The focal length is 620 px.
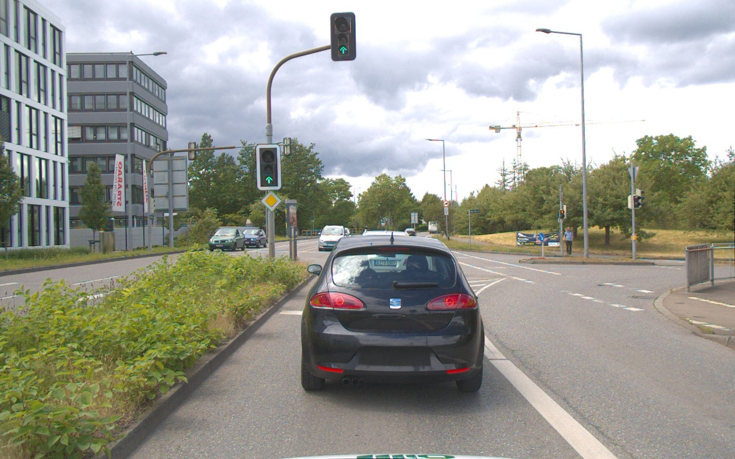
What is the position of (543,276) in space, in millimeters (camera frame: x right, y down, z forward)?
(5623, 1599, 20427)

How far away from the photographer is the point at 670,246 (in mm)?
45566

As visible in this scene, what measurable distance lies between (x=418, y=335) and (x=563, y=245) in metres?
44.7

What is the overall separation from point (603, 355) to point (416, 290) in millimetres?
3660

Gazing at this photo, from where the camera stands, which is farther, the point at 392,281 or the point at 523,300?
the point at 523,300

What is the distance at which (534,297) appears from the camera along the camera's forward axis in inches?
570

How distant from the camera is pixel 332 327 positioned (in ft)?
17.2

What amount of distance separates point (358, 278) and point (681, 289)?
1198cm

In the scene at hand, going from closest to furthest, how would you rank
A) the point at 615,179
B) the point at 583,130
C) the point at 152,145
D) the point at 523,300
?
the point at 523,300 < the point at 583,130 < the point at 615,179 < the point at 152,145

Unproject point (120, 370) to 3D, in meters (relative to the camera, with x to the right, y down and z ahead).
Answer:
(-2.13, 1.16, 5.20)

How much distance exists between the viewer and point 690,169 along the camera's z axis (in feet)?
197

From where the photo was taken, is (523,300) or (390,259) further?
(523,300)

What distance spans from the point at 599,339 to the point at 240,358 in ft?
16.5

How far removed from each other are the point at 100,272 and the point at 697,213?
150 ft

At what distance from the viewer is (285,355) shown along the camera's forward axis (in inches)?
299

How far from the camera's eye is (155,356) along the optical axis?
571 centimetres

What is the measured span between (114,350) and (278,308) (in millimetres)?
5991

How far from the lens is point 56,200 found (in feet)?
165

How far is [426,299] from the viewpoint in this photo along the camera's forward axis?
5.27m

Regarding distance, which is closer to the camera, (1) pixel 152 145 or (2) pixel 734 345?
(2) pixel 734 345

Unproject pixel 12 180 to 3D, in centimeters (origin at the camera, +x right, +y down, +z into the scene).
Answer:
(-1901, -227, 3252)

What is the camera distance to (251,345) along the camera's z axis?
8.15 m

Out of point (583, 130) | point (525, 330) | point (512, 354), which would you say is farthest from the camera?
point (583, 130)
